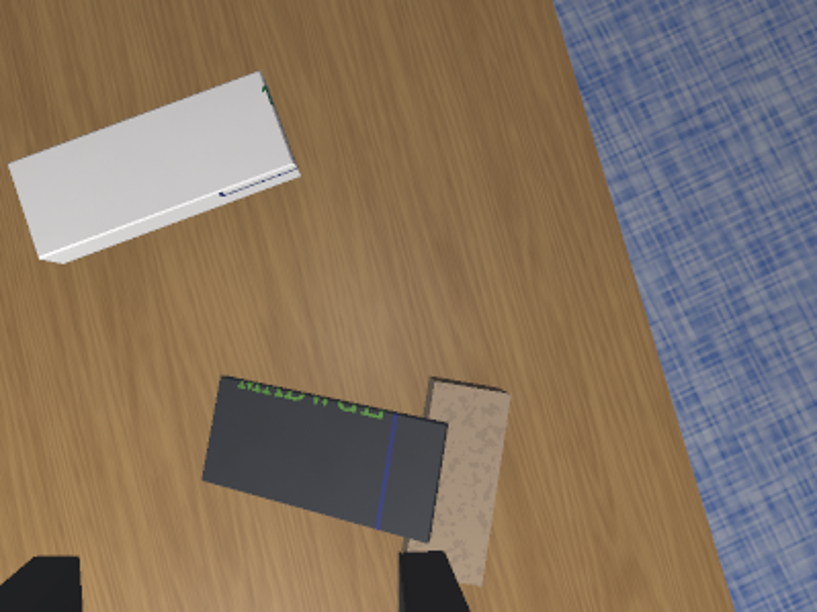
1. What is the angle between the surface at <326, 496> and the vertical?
76°
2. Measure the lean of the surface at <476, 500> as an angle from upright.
90°
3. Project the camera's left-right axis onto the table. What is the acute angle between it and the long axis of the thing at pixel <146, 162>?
20°
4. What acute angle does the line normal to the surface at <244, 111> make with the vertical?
0°
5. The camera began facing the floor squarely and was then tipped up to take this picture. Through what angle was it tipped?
4°
